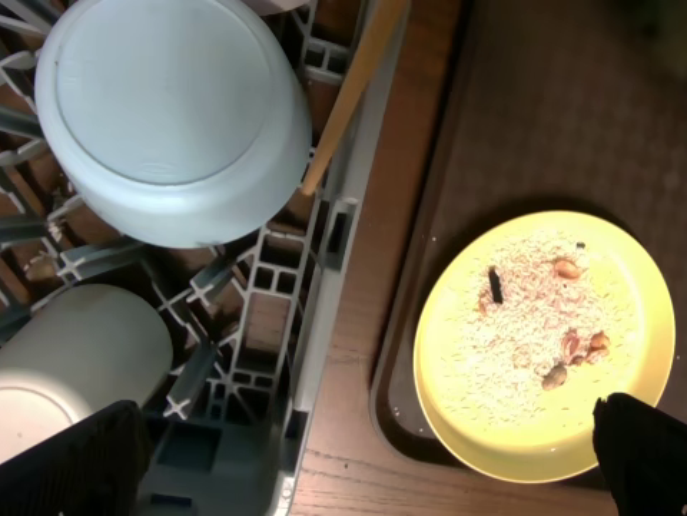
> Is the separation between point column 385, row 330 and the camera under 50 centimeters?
yes
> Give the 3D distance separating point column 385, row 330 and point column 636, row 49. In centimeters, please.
about 25.2 centimeters
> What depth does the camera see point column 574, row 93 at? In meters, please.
about 0.301 meters
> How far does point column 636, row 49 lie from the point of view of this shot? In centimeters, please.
about 30.1 centimeters
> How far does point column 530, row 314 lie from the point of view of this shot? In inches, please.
about 12.3 inches
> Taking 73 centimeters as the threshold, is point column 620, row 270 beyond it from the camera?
no
